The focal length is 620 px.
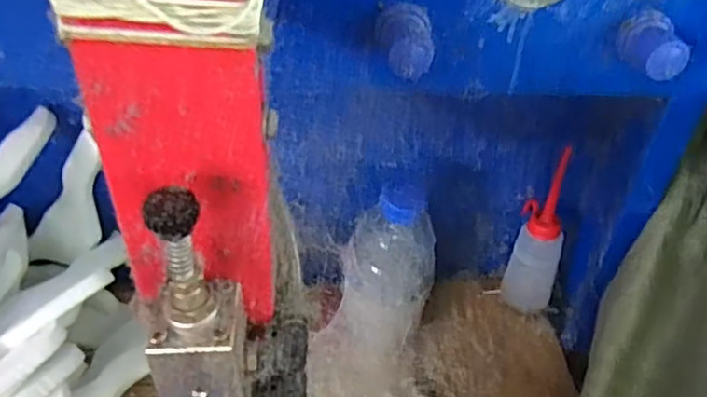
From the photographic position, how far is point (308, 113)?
1.833 feet

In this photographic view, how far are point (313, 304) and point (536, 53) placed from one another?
367mm

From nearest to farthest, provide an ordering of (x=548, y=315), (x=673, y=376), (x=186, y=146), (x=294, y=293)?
(x=186, y=146), (x=294, y=293), (x=673, y=376), (x=548, y=315)

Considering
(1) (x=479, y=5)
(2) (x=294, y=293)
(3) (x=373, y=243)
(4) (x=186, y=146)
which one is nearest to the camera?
(4) (x=186, y=146)

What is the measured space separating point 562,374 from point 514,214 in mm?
166

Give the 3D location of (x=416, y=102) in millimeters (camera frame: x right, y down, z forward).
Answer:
(57, -87, 562)

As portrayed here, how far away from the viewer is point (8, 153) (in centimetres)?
49.9

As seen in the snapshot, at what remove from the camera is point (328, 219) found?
638 millimetres

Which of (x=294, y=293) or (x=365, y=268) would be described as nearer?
(x=294, y=293)

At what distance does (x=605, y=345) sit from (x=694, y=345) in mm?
63

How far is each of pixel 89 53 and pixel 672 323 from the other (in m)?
0.48

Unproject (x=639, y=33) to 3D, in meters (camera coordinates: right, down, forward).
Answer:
(0.186, -0.108, 0.403)

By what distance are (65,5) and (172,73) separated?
36 millimetres

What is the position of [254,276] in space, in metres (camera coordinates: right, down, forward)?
(-0.043, 0.034, 0.268)

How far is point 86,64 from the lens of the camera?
0.20 m

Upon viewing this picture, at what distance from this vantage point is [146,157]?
22.2cm

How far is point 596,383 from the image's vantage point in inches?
19.20

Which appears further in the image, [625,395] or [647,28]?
[625,395]

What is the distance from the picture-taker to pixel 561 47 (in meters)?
0.42

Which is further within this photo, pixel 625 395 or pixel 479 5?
pixel 625 395

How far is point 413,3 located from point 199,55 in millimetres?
223

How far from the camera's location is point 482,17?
1.312 feet

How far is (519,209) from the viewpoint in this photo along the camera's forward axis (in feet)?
2.11
